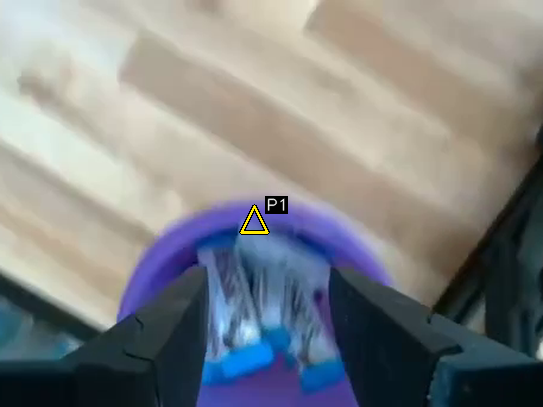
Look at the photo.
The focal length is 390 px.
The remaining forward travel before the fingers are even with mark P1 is 8 cm.
